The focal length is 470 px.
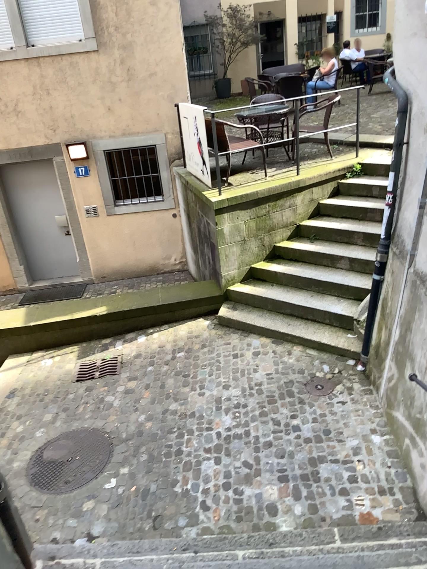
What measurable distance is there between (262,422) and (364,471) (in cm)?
94

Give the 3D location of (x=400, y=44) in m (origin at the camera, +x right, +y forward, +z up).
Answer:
(1.45, 3.66, 1.81)

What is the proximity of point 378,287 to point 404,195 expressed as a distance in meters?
0.89

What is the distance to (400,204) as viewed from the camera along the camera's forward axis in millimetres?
3797

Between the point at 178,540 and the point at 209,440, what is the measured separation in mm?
958

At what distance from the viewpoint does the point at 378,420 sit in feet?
12.7

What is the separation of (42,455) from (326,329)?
3.00m

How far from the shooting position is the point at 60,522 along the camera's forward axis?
344 cm

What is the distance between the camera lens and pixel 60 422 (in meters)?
4.47

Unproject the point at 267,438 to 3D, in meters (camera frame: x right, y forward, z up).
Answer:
(0.45, 3.92, -1.32)

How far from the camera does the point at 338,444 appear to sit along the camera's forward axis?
12.3ft

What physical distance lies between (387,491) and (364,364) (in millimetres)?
1379

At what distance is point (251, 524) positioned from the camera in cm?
321

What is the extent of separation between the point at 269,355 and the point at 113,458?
6.19ft

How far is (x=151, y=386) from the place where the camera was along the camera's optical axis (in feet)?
15.8

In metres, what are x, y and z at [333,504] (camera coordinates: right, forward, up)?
(0.83, 3.26, -1.56)

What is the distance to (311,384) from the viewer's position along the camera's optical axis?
4449 millimetres

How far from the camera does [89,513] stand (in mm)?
3484
